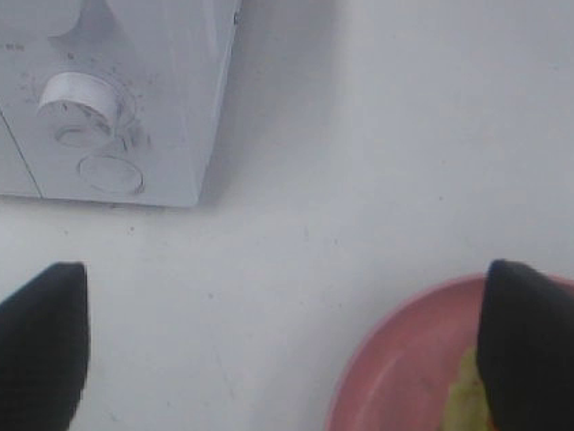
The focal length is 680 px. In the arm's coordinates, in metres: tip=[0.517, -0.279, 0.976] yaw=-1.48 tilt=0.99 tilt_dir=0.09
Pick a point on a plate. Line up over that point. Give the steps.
Plate: pixel (397, 385)
Going straight down, the gripper lands: below the picture
Gap right in the picture ≈ 0.064 m
Gap up in the picture ≈ 0.056 m
Picture right, in the arm's axes = (cos(yaw), sin(yaw)) = (cos(-1.48), sin(-1.48)) = (0.091, -0.996)
Picture up, in the arm's axes = (-sin(yaw), cos(yaw)) = (0.996, 0.091)
Move = gap right × picture right + gap up × picture up = 0.064 × (0.091, -0.996) + 0.056 × (0.996, 0.091) = (0.062, -0.059) m
Goal = tip + move = (0.517, -0.279) + (0.062, -0.059) = (0.579, -0.338) m
Length of the move = √(0.062² + (-0.059)²) = 0.086 m
Already lined up (within 0.02 m)? 0.086 ≥ 0.02, so no
